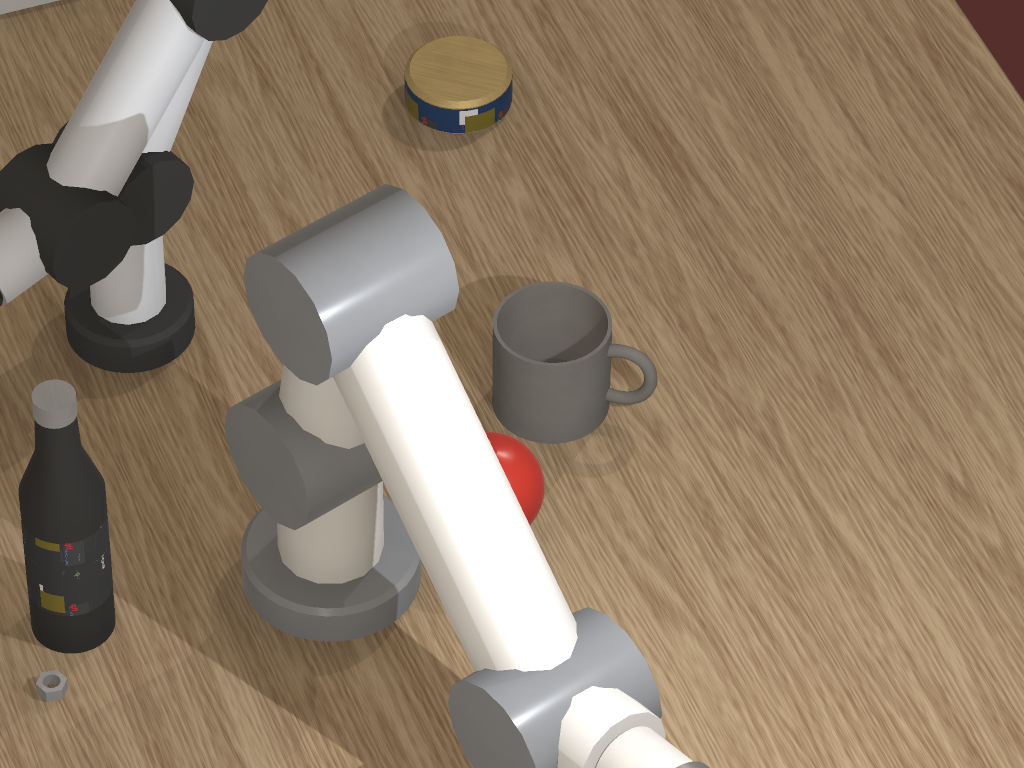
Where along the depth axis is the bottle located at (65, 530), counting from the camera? 3.26 m
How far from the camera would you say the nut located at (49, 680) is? 3.33 m
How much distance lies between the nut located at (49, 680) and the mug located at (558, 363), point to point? 0.44 m
